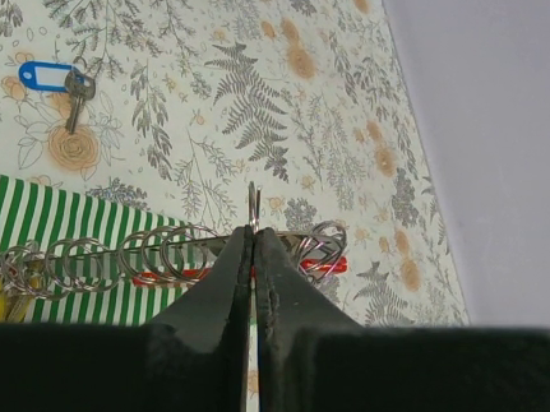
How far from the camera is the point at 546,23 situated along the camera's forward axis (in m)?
0.64

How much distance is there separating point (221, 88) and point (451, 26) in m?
0.43

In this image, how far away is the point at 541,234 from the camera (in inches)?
25.67

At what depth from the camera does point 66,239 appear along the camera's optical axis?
33.5 centimetres

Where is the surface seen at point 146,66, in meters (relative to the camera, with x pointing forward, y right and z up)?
(0.430, -0.114, 0.123)

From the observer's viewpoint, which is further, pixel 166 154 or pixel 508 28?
pixel 508 28

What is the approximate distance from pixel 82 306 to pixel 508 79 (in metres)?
0.61

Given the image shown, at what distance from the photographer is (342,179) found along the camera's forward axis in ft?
1.91

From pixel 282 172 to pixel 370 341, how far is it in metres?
0.48

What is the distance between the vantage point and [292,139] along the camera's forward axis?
54.0cm

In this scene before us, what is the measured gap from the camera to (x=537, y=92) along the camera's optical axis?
64.9 centimetres

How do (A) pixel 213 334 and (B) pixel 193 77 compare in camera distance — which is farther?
(B) pixel 193 77

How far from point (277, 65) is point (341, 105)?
4.29 inches

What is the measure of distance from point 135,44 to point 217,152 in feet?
0.40

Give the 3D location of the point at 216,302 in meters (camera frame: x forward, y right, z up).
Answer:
(0.090, -0.011, -0.017)

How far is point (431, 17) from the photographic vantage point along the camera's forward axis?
756mm

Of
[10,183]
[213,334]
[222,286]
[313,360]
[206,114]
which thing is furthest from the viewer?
[206,114]

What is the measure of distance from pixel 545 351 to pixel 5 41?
0.40 meters

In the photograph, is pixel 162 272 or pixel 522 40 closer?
pixel 162 272

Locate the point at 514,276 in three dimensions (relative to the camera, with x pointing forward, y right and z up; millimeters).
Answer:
(677, 318, -92)

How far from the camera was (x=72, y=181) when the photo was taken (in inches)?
14.08

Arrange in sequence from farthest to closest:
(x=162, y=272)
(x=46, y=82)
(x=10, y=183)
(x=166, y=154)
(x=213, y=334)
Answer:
(x=166, y=154)
(x=46, y=82)
(x=10, y=183)
(x=162, y=272)
(x=213, y=334)

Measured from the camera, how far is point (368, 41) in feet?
2.35
